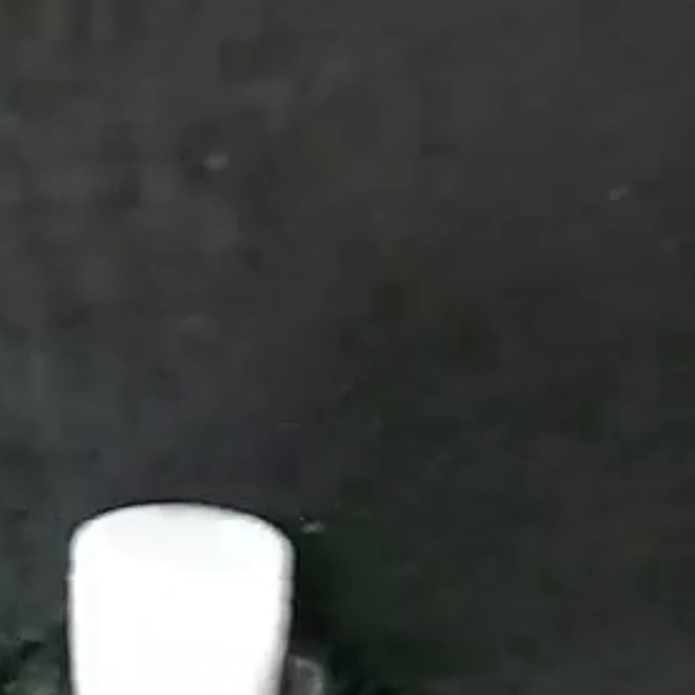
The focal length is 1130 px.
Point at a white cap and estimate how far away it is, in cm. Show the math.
Pixel: (178, 621)
Edge pixels: (71, 648), (286, 648)
Size in the image = 286 - 71 = 215 px
Physical size: about 2.2 cm
Distance = focal length * physical size / size in the image = 1130 * 2.2 / 215 = 11.6 cm
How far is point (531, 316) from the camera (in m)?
0.099
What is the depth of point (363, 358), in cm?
10.2
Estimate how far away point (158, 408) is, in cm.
10.6
